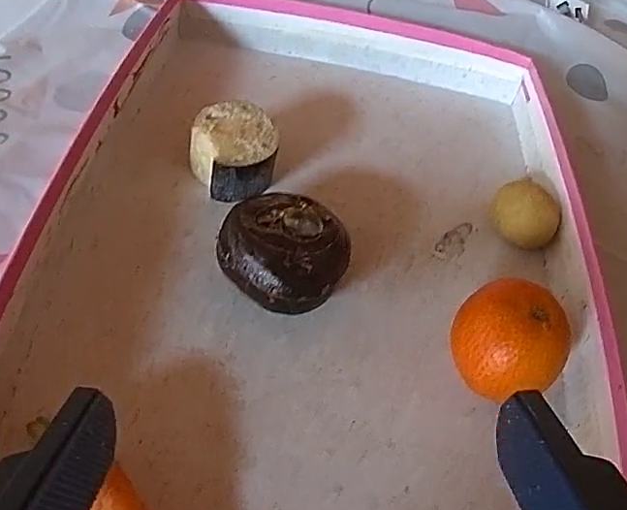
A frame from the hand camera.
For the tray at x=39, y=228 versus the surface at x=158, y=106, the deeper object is the surface at x=158, y=106.
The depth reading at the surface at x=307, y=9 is 27.4 cm.
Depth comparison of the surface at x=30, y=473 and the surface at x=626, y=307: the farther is the surface at x=626, y=307.
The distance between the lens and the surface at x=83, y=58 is 26.7 cm.
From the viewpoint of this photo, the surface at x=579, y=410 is 18.0 cm away.
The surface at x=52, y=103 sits 24.5 cm from the camera.
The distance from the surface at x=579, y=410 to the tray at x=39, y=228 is 18.3 cm.
